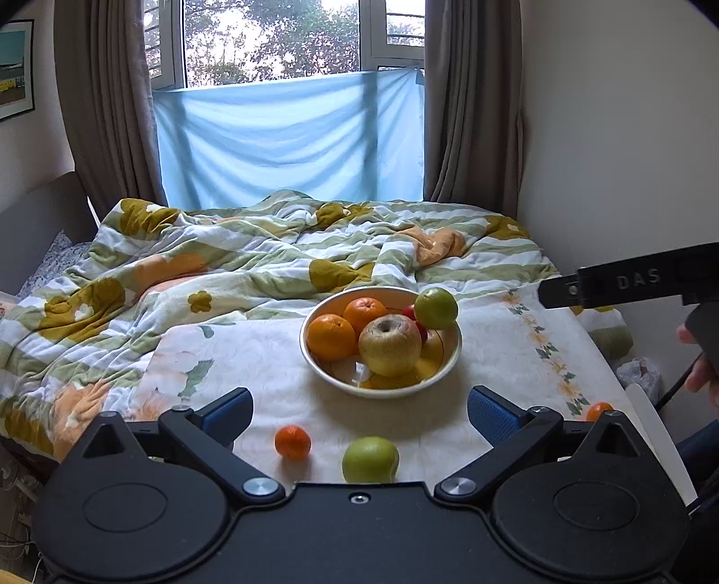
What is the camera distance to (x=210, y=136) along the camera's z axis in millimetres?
1306

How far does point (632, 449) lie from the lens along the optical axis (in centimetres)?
6.4

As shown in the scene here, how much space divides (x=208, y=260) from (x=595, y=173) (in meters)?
1.241

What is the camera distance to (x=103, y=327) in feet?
2.473

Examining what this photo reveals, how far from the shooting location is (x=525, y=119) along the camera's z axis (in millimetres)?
1123

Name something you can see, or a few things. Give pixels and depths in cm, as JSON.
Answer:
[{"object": "bowl", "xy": [454, 354], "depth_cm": 37.0}, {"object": "green apple", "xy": [370, 459], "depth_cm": 26.0}]

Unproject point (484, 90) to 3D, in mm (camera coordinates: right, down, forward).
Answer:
(531, -952, 1127)

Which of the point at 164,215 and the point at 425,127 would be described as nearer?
the point at 164,215

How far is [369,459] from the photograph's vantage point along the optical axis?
259mm

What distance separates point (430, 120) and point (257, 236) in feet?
2.925

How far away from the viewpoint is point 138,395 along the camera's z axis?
352 mm

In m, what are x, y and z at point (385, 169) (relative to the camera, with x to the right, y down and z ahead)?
(0.125, -0.695, 1.508)

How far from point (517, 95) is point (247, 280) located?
1305 millimetres

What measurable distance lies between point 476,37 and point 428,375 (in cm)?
139.1

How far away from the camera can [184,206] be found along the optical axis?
147.9cm

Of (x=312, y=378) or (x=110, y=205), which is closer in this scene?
(x=312, y=378)

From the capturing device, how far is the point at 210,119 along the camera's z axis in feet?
4.120

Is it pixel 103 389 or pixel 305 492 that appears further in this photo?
pixel 103 389
